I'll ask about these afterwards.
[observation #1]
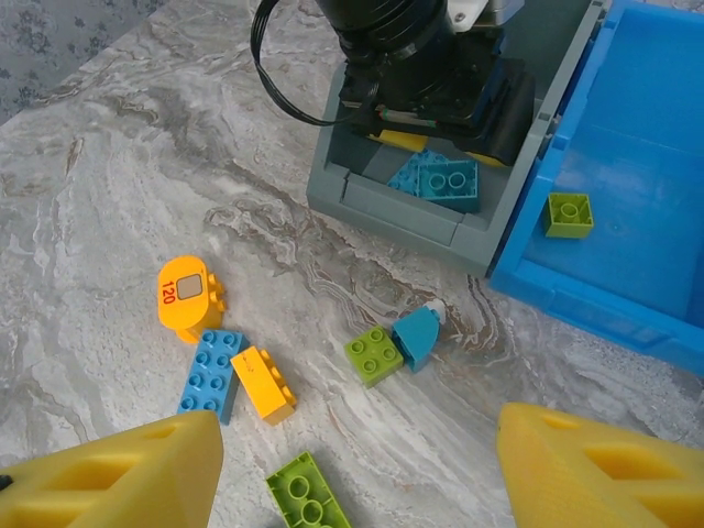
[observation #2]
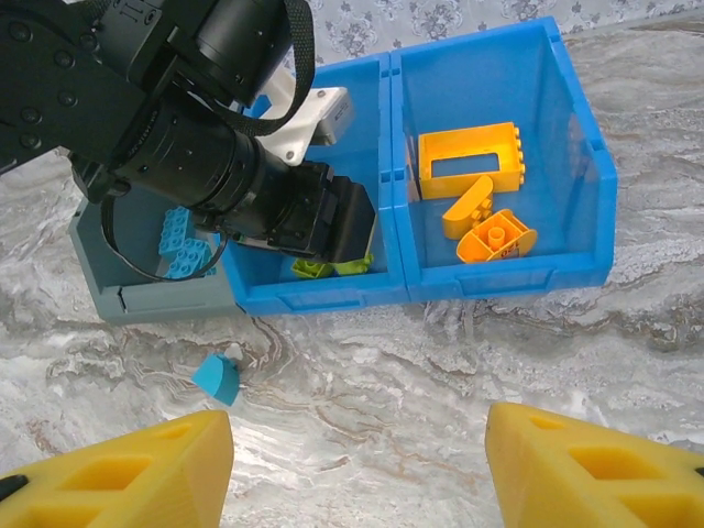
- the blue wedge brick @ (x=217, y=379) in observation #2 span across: 4.0 centimetres
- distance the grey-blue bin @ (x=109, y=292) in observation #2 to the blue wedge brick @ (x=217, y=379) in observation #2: 14.7 centimetres
